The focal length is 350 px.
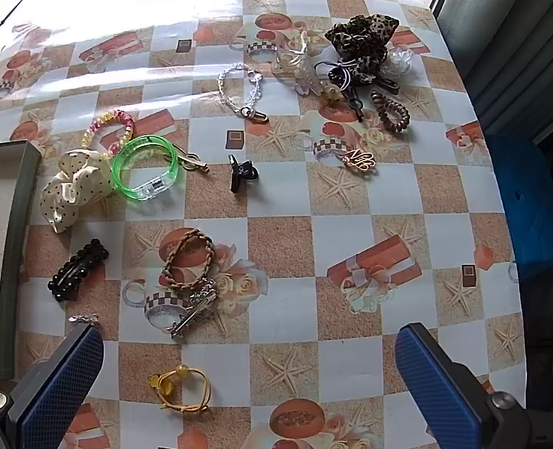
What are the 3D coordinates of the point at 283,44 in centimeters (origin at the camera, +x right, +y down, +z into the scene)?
(1.4, -25.0, 43.7)

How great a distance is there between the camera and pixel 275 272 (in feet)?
1.12

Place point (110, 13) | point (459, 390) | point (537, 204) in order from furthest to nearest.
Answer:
point (537, 204) → point (110, 13) → point (459, 390)

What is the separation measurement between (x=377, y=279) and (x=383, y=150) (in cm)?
15.4

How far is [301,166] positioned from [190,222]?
0.14 metres

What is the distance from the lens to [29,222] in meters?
0.34

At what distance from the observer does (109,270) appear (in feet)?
1.09

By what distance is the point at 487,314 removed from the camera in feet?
1.10

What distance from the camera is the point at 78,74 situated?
412 mm

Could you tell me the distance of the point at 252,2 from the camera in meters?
0.46

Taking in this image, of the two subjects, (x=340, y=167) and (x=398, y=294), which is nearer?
(x=398, y=294)

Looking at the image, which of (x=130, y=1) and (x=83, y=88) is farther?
(x=130, y=1)

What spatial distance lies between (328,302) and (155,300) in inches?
6.80

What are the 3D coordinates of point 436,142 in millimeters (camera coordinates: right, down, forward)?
(208, -105, 405)

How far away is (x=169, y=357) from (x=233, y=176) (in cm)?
19.6

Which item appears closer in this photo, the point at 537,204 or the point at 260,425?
the point at 260,425

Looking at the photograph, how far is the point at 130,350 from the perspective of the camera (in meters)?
0.31

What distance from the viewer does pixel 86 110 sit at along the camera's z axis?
0.39 meters

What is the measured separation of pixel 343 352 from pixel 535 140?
0.71 metres

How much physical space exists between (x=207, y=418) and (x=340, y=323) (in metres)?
0.16

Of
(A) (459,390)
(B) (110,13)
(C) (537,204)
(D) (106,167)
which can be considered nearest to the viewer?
(A) (459,390)

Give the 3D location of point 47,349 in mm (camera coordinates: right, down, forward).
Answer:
(-246, 136, 299)

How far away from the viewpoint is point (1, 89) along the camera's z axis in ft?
1.32
